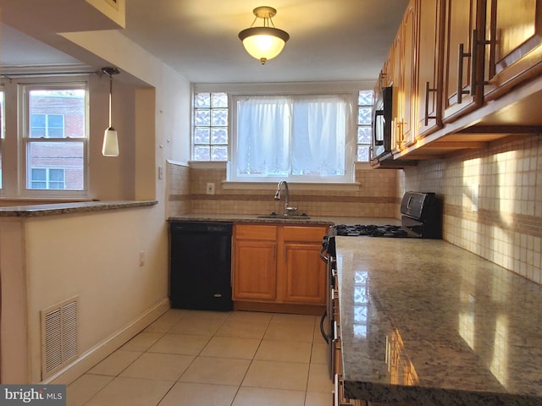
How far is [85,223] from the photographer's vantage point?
243 centimetres

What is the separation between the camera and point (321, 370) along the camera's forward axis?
97.3 inches

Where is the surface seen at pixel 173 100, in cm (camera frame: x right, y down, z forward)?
(-92, -97, 367)

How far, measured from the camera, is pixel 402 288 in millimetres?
1231

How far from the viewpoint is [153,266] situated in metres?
3.39

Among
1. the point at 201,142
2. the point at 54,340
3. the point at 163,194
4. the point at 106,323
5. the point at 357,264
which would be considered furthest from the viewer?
the point at 201,142

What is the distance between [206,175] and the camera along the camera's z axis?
417 cm

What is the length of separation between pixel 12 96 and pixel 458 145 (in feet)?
12.6

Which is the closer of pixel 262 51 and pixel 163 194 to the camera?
pixel 262 51

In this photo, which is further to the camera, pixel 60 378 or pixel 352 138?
pixel 352 138

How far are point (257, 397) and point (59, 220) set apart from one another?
1.49 metres

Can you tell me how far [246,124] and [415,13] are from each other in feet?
8.18

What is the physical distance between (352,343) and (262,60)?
2.07 meters

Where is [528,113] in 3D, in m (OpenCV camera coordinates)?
(0.67, -0.23, 1.00)

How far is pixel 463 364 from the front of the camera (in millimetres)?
686

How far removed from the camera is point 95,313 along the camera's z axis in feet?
8.30

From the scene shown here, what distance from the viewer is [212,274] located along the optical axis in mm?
3617

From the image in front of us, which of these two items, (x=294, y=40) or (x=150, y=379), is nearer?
(x=150, y=379)

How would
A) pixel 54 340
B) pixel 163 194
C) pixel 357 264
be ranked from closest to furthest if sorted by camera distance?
pixel 357 264
pixel 54 340
pixel 163 194

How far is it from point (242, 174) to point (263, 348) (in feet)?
6.40

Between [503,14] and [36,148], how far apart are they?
12.9ft

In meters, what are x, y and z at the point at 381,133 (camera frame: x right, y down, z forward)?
(0.73, -0.46, 2.55)

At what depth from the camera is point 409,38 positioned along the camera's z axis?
1922mm
